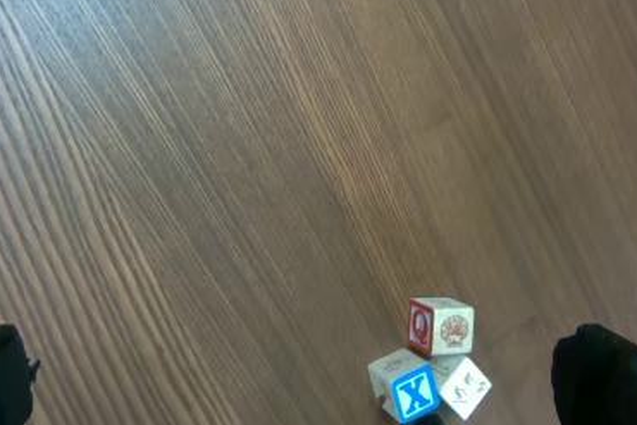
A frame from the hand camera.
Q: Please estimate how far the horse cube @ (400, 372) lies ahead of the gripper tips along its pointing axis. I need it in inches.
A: It's 7.1 in.
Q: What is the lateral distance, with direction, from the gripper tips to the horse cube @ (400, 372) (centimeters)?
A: 6.2 cm right, approximately.
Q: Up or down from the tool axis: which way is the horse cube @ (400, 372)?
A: It's down in the gripper's frame.
